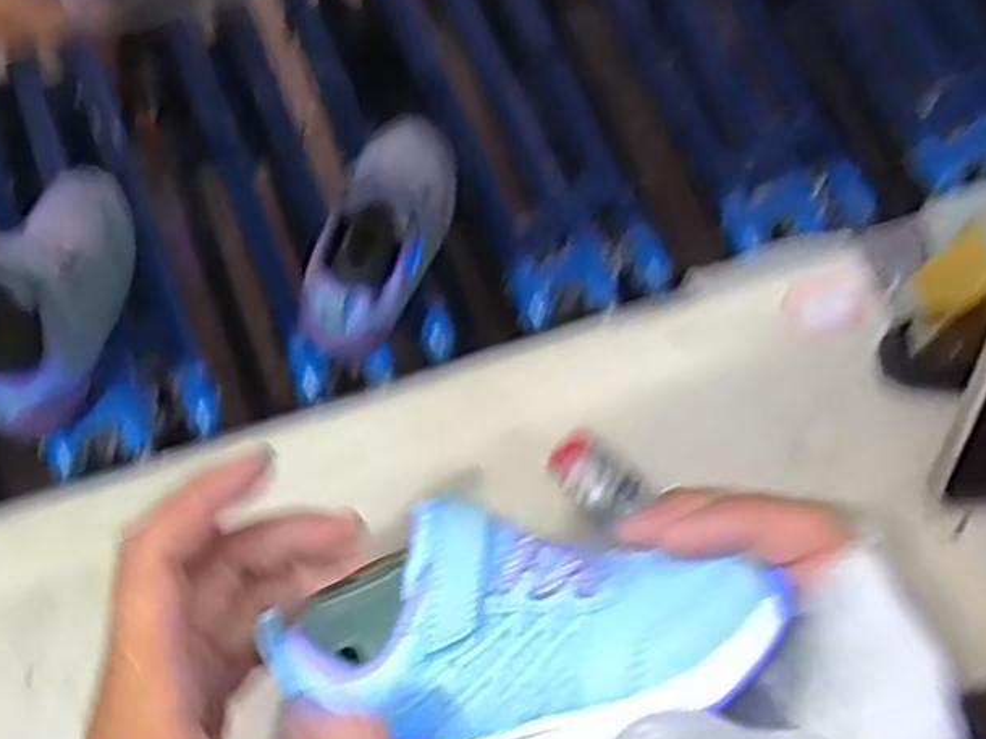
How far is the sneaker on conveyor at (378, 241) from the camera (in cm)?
53.3
